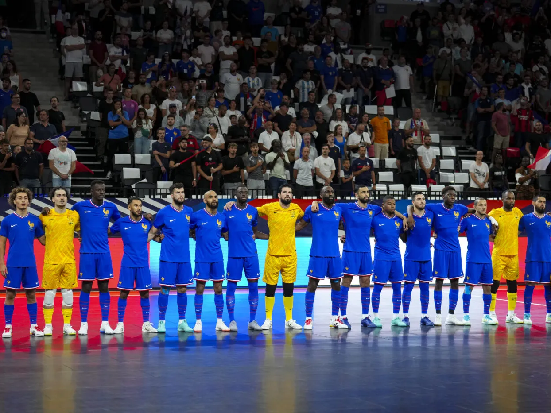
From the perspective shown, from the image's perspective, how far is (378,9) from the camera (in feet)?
98.7

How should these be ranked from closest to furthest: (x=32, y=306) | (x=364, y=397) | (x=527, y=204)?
1. (x=364, y=397)
2. (x=32, y=306)
3. (x=527, y=204)

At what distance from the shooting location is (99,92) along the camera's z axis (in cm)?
2280

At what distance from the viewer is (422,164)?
869 inches

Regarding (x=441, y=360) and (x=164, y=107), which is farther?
(x=164, y=107)

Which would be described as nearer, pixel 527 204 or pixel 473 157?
pixel 527 204

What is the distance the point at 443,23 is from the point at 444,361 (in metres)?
20.4

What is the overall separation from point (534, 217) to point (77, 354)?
8.29 metres

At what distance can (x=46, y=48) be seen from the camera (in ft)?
85.8

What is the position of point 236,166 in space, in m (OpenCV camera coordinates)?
(-0.94, -0.97, 19.67)

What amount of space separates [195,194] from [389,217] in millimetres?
6409

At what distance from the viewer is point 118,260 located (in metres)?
18.4

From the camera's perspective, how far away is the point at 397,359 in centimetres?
1063

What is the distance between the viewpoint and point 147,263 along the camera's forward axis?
509 inches

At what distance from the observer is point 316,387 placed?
895 cm

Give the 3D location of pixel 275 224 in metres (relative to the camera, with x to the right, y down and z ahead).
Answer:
(0.00, 0.29, 13.24)

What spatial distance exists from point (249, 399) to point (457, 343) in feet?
15.3

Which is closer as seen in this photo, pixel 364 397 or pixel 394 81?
pixel 364 397

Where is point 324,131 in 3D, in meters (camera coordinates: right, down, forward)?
(1.36, -2.10, 22.51)

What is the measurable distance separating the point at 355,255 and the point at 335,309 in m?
0.98

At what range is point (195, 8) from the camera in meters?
25.4

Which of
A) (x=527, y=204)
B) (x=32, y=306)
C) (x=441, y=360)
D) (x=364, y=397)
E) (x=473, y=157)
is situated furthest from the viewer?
(x=473, y=157)

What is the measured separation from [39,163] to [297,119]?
7.53 metres
